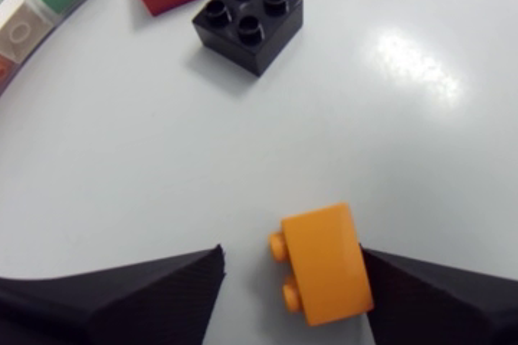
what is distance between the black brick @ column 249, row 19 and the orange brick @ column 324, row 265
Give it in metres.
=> 0.09 meters
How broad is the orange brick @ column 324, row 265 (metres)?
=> 0.02 meters
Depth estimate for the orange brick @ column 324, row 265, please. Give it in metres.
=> 0.09 meters
